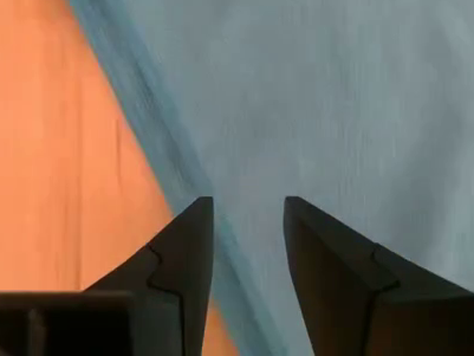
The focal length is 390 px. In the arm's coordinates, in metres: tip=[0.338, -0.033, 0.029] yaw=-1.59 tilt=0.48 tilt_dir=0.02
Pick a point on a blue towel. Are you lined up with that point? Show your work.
Blue towel: at (351, 68)
Going straight down, the gripper lands at: (248, 205)
Error right in the picture ≈ 0.040 m
Error up in the picture ≈ 0.054 m
Picture right, in the arm's axes = (cos(yaw), sin(yaw)) = (cos(-1.59), sin(-1.59)) = (-0.019, -1.000)
Picture up, in the arm's axes = (-sin(yaw), cos(yaw)) = (1.000, -0.019)
Move = error right * picture right + error up * picture up = 0.040 * (-0.019, -1.000) + 0.054 * (1.000, -0.019) = (0.053, -0.041) m
Goal = tip + move = (0.338, -0.033) + (0.053, -0.041) = (0.391, -0.074) m
Distance to move = sqrt(0.053^2 + (-0.041)^2) = 0.067 m
Lined up (within 0.02 m)? 0.067 >= 0.02, so no
